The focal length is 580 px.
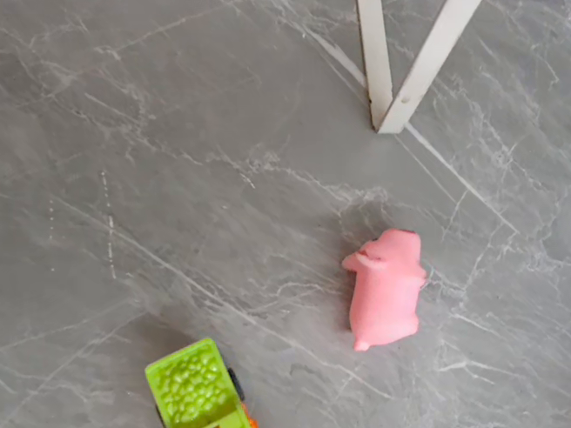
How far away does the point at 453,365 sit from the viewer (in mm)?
253

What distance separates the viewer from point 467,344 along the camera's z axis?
25.6cm

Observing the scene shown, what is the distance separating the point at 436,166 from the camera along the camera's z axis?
0.911 ft

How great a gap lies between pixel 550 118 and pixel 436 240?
0.309 ft

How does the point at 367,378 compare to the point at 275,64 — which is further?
the point at 275,64

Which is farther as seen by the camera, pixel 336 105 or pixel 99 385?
pixel 336 105

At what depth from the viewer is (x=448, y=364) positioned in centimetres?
25.3

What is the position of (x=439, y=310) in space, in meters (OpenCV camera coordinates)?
(0.071, 0.041, 0.259)

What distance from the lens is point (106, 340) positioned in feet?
0.791

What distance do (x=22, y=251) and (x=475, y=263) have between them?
7.35 inches

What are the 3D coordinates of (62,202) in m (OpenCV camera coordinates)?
(-0.082, -0.002, 0.253)

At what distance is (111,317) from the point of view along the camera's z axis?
0.243 metres

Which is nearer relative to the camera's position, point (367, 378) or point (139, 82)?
point (367, 378)

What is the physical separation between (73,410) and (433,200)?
16.9cm

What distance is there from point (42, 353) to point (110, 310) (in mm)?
27

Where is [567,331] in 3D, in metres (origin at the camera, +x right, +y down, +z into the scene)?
(0.139, 0.054, 0.263)

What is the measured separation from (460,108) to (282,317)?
0.433 feet

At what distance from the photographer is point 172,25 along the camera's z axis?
0.278 m

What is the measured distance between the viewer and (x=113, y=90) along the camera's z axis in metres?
0.267

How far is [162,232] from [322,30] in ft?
0.380

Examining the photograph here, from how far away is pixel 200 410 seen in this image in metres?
0.209
